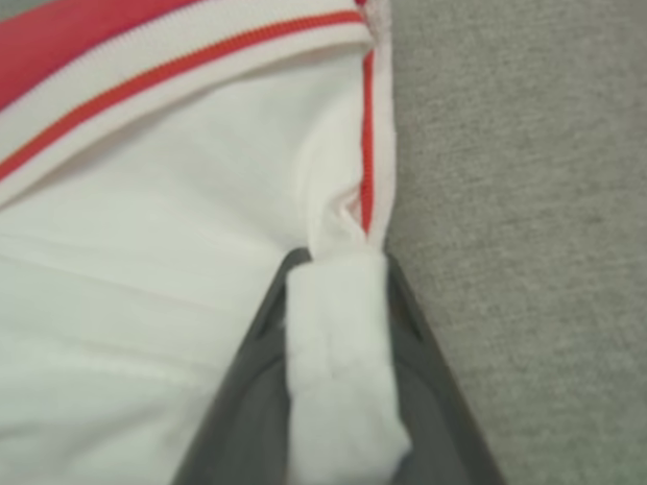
[request] Taking 0.3 meters as the threshold, is the spot at 479,182 beyond it from the camera?
[reply] No
[request] How far off is the spot at 116,379 from whoever took this picture (m)?
[reply] 0.083 meters, roughly.
[request] What distance is the spot at 140,196 from the camera at (m)?
[reply] 0.098 meters from the camera.
[request] how far the spot at 560,330 from the spot at 479,182
Report lengths in m.
[reply] Straight line: 0.033 meters.
